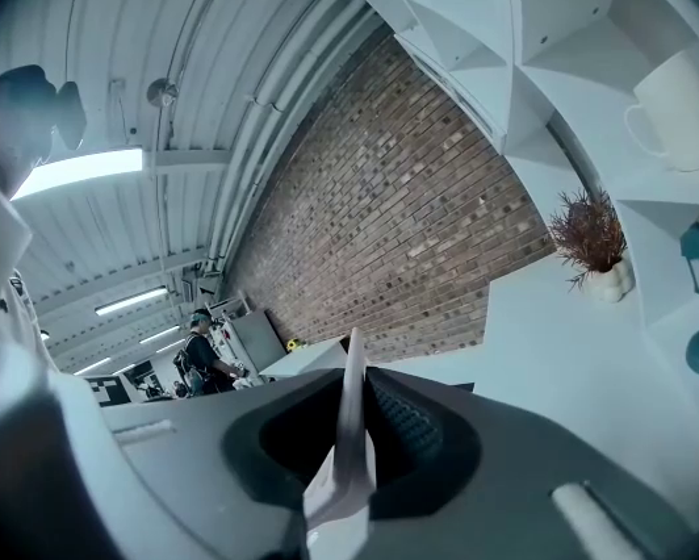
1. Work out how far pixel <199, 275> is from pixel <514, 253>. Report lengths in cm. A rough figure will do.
roughly 458 cm
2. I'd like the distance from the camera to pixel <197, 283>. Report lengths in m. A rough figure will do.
roughly 3.46 m
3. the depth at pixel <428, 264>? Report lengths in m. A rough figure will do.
roughly 1.20 m
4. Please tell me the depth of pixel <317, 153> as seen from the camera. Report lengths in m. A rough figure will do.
roughly 1.44 m
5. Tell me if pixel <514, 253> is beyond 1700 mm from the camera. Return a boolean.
false
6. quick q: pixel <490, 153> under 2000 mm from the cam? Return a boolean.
true
